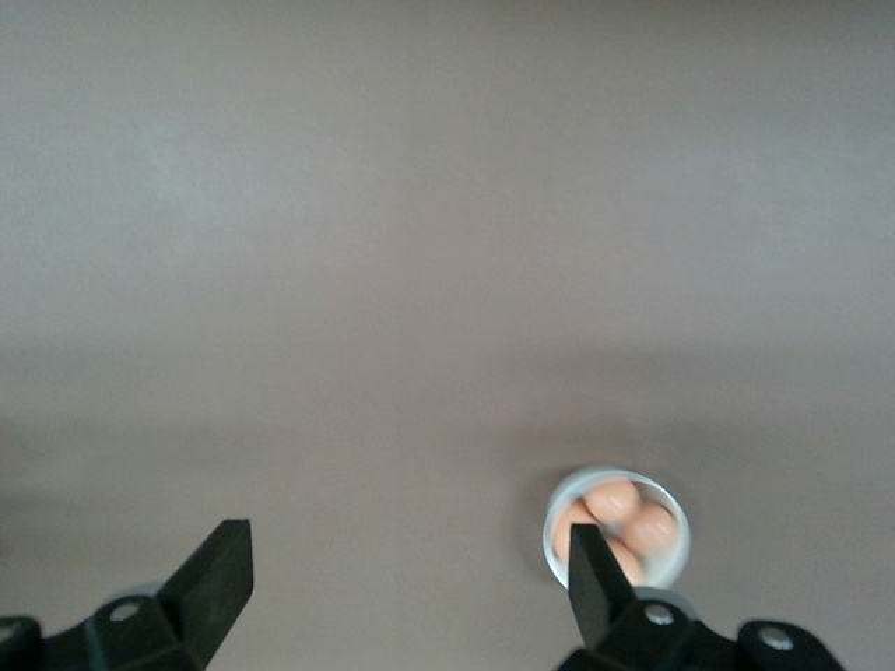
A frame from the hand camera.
Operator: Estimate the real-world distance between the white bowl at pixel (x=663, y=566) and the brown egg at pixel (x=650, y=531).
Robot: 4.1 centimeters
Operator: Would a 2 centimeters slot accommodate the brown egg at pixel (x=650, y=531) widthwise?
Robot: no
